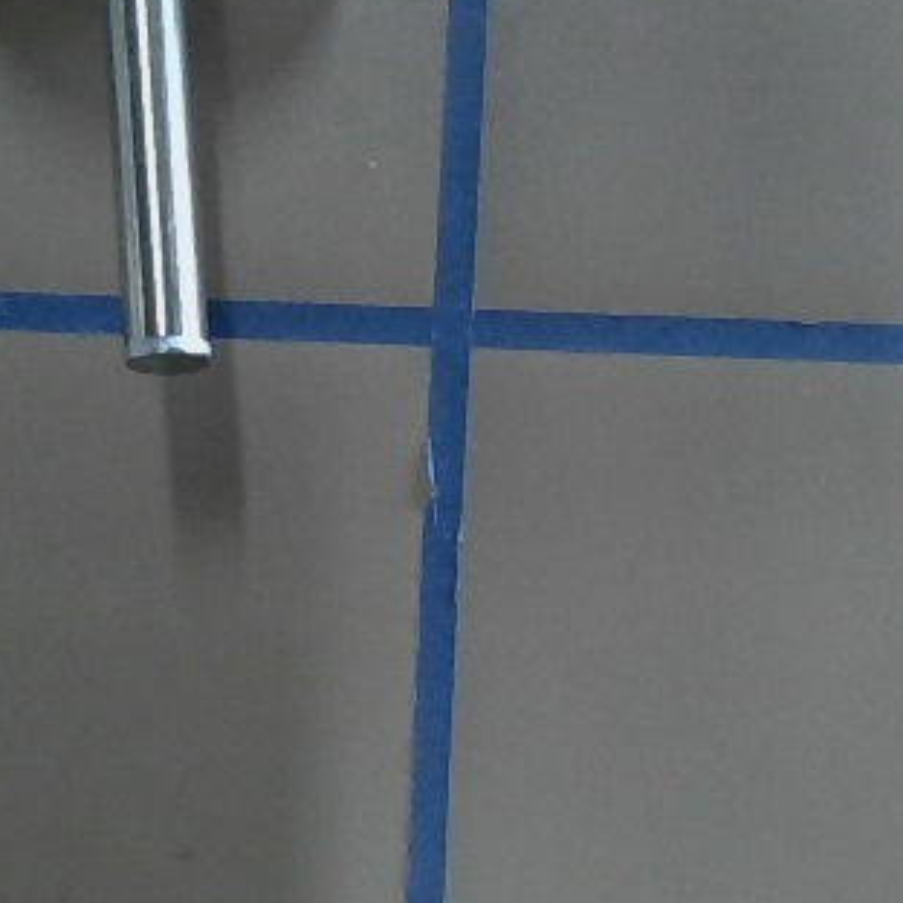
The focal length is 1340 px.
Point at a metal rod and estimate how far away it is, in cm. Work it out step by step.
Location: (157, 206)
Opposite edges: (115, 158), (193, 154)
Size in the image = √((193 - 115)² + (158 - 154)²) = 78 px
Physical size ≈ 1.7 cm
Distance = focal length × physical size / size in the image = 1340 × 1.7 / 78 = 29.2 cm
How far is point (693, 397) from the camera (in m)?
0.340
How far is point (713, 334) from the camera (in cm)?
34.0
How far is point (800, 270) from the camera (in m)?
0.339
